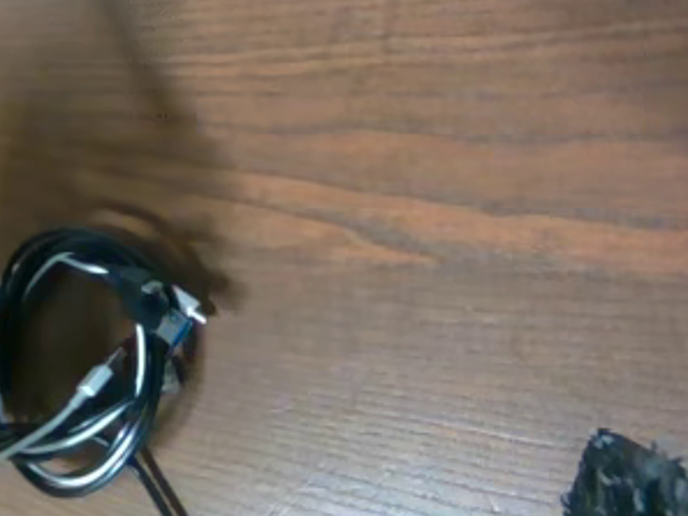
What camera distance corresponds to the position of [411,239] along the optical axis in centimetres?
29.2

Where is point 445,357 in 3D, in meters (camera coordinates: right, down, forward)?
(0.034, 0.035, 0.281)

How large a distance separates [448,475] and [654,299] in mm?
88

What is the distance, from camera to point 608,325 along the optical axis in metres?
0.264

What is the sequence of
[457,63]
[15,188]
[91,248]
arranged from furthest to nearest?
1. [15,188]
2. [91,248]
3. [457,63]

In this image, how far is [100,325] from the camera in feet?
1.120

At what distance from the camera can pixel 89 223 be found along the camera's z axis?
35.4 cm

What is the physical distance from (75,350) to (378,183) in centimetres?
16.5

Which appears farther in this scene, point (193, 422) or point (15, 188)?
point (15, 188)

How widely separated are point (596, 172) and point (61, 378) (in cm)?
24.6

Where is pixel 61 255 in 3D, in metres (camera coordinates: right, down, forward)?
(-0.133, -0.001, 0.338)

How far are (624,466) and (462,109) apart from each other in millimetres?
210

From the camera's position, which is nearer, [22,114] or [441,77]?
[441,77]

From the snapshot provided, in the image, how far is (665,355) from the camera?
25.7 cm

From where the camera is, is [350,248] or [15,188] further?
[15,188]

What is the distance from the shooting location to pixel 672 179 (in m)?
0.264

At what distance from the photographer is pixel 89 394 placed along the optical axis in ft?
0.998

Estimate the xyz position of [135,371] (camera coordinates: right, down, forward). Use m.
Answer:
(-0.088, 0.048, 0.308)

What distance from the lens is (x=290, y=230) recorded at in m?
0.311

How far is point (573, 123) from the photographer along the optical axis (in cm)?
27.7

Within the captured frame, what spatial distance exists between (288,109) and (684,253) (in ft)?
0.506

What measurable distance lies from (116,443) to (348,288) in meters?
0.117

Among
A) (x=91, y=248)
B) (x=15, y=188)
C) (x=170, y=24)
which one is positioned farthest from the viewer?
(x=15, y=188)
